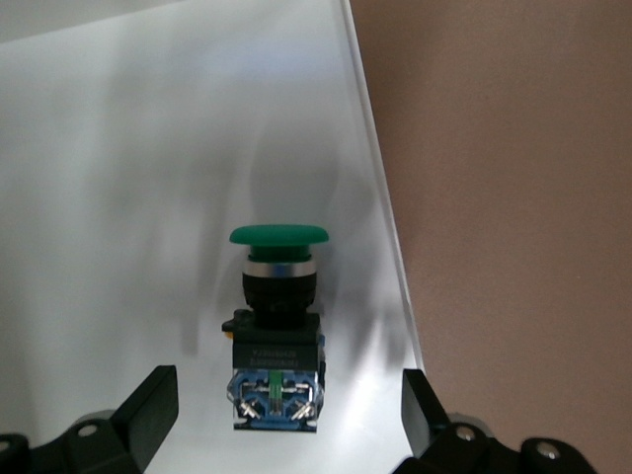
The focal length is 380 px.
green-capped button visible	yes
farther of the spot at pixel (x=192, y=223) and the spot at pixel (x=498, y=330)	the spot at pixel (x=498, y=330)
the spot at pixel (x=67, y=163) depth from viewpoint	18.5 cm
